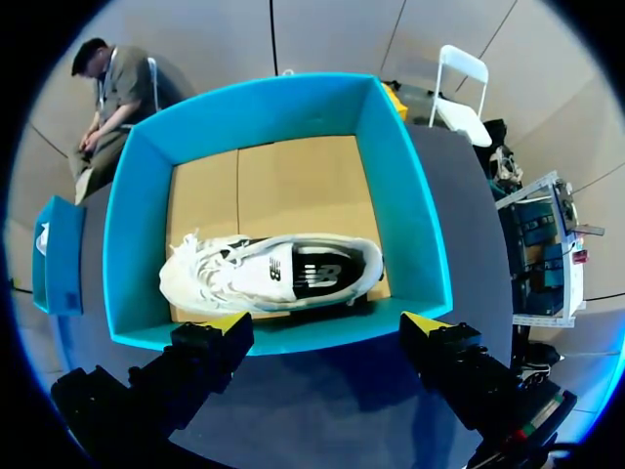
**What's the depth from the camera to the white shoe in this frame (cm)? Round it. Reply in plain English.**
Looking through the camera, the white shoe is about 18 centimetres away.

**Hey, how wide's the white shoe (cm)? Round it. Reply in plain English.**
The width across the white shoe works out to 8 centimetres.

